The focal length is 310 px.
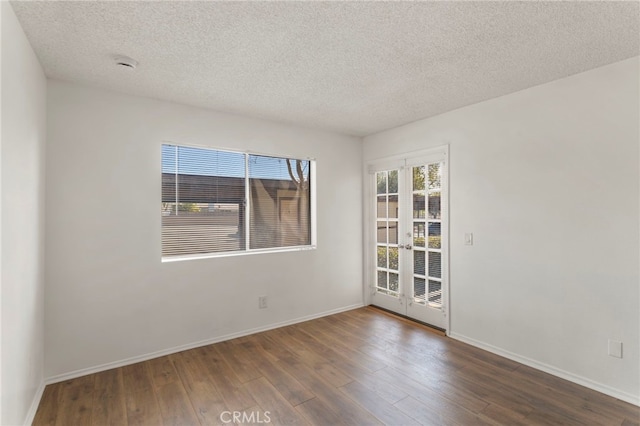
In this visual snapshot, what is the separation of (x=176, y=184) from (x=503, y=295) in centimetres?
345

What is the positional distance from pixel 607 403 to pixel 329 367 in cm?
208

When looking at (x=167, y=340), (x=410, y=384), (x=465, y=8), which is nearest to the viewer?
(x=465, y=8)

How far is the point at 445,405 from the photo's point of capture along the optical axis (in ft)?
7.39

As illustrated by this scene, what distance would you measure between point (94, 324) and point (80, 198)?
1111 mm

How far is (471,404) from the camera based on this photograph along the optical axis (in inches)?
88.9

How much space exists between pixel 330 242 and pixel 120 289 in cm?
247

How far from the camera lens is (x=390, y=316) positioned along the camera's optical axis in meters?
4.12

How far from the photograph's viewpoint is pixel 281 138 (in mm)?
3859

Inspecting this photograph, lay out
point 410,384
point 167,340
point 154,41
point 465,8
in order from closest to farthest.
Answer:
point 465,8 → point 154,41 → point 410,384 → point 167,340

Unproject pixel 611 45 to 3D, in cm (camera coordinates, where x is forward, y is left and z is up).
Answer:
(212, -198, 114)

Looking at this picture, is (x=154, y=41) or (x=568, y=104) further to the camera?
(x=568, y=104)

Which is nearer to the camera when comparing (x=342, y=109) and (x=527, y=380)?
(x=527, y=380)

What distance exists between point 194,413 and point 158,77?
2.59 metres

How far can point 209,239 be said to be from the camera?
3402mm

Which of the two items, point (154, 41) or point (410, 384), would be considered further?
point (410, 384)

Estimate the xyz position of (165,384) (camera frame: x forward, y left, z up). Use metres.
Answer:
(2.55, 1.27, -1.41)

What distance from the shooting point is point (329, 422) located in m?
2.09

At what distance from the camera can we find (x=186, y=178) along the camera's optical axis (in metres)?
3.27

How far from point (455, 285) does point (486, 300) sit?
13.6 inches

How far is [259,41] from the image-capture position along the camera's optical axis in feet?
6.66

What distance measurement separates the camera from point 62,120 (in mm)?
2617

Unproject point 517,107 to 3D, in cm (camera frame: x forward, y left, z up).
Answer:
(289, -183, 98)
